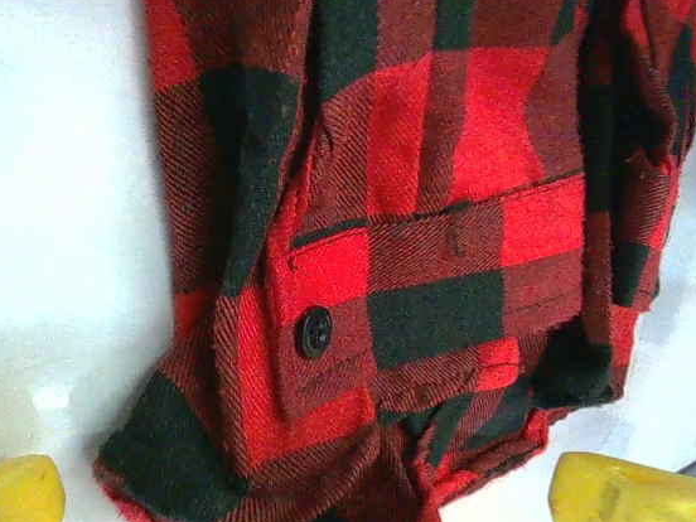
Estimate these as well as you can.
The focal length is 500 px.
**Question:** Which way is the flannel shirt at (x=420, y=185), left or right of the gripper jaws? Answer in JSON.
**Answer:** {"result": "right"}

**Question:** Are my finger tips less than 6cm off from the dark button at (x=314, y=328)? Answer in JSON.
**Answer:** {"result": true}

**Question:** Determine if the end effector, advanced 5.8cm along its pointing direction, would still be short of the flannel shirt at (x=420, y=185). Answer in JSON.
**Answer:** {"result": false}

